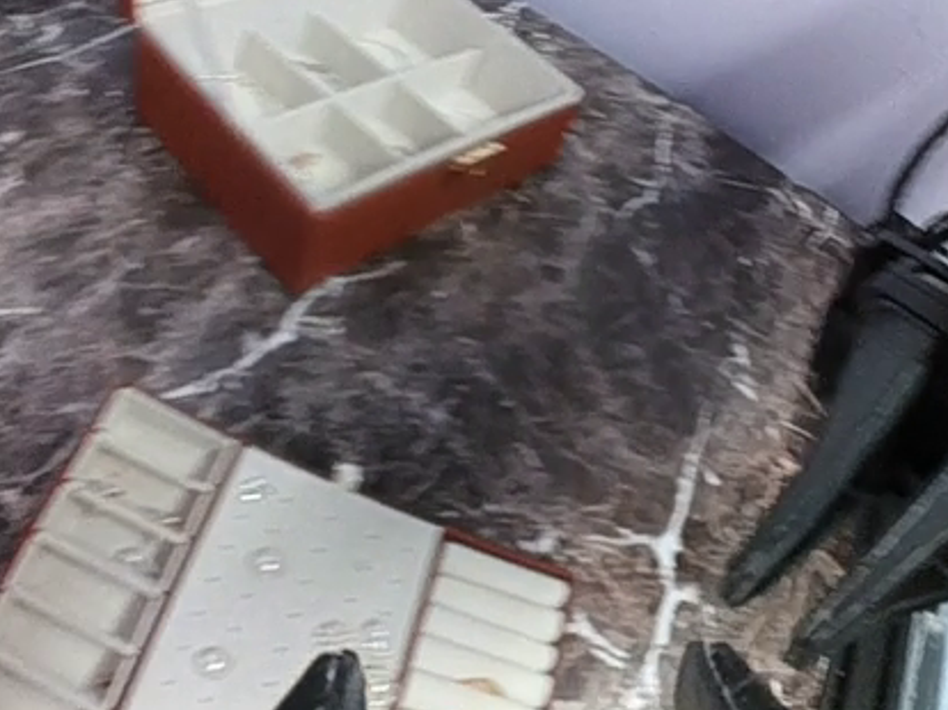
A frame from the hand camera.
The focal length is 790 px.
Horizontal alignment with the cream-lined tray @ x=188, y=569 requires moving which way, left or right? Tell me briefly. Left!
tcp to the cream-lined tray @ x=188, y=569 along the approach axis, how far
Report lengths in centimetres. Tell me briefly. Around 13.1 cm forward.
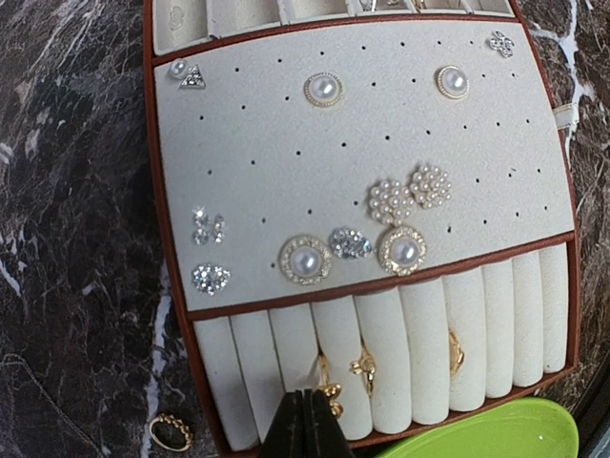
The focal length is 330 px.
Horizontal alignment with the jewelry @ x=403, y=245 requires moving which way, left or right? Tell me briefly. Right!
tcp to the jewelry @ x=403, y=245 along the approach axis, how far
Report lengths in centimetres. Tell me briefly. Around 2.5 cm forward.
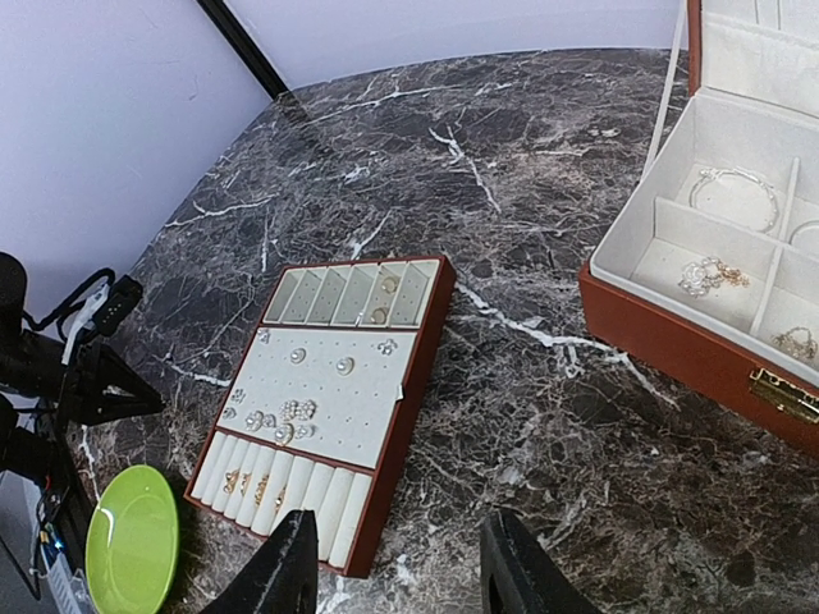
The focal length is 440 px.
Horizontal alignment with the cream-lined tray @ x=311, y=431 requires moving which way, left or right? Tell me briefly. Left!
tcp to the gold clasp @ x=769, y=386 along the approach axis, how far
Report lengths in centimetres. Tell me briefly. Around 4.5 cm forward.
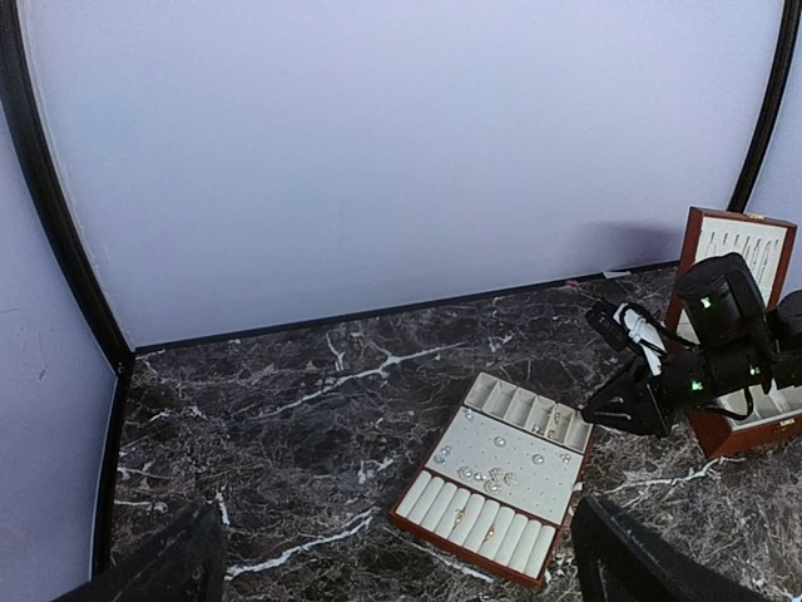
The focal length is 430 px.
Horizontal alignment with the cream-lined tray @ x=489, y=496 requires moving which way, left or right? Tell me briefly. Right!
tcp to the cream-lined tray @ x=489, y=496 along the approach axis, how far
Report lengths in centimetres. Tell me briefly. Around 20.8 cm forward.
